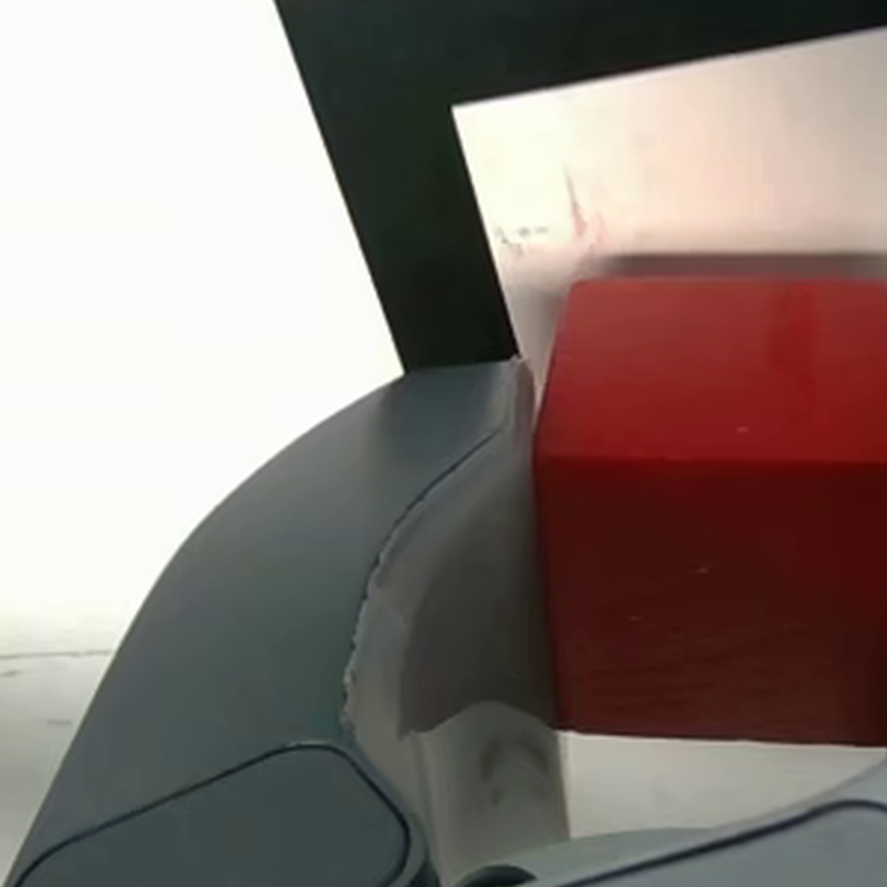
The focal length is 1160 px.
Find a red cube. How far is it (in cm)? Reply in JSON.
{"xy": [734, 443], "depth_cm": 11.4}
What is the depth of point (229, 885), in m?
0.067
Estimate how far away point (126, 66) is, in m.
0.149
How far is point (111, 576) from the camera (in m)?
0.211
